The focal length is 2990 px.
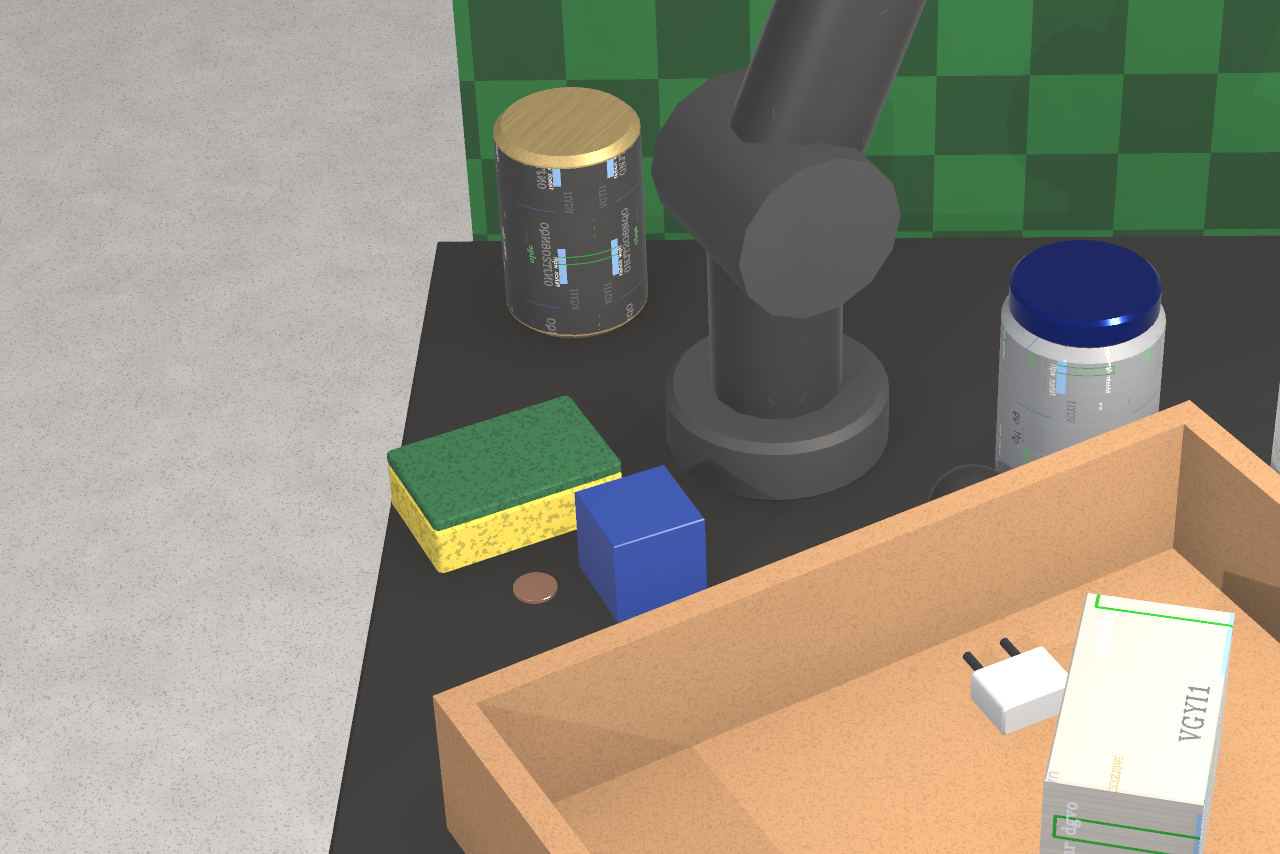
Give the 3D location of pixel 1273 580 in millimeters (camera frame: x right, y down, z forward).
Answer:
(278, 67, 1315)

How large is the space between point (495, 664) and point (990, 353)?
33.1 centimetres

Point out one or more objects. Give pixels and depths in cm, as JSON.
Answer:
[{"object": "sponge", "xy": [498, 482], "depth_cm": 139.3}, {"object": "can", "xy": [571, 211], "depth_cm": 148.7}]

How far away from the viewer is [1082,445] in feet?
4.360

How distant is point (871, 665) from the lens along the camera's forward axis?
1320mm

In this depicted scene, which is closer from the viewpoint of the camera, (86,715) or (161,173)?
(86,715)

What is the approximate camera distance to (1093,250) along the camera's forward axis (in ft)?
4.484

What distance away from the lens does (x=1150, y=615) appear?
4.027 feet

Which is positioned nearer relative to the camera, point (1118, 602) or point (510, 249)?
point (1118, 602)

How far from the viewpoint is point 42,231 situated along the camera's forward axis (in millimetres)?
3260

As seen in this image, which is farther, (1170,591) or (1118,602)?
(1170,591)

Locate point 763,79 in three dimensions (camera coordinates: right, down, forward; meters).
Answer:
(0.055, -0.155, 1.337)

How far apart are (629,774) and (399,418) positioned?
5.615 ft

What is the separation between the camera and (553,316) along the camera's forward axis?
1528 mm

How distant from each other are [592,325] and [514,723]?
350 millimetres

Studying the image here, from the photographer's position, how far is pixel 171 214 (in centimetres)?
327.8

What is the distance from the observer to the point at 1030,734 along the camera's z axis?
128.7 cm

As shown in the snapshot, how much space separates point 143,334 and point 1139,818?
6.835 ft
